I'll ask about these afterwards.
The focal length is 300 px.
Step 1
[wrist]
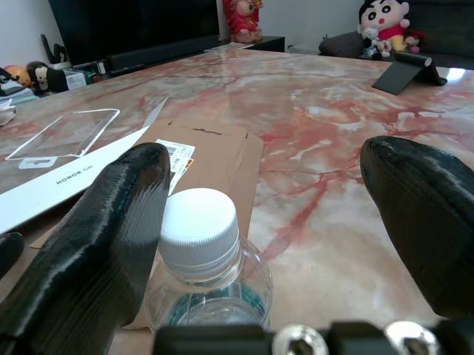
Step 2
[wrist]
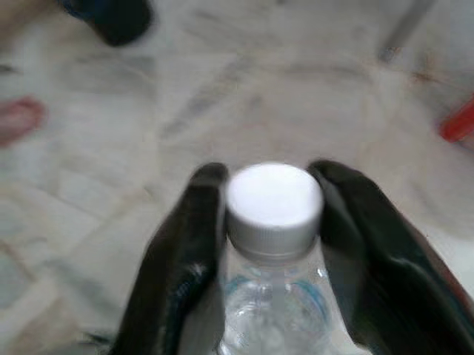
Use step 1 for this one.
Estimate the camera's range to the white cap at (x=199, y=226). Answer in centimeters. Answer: 9.2 cm
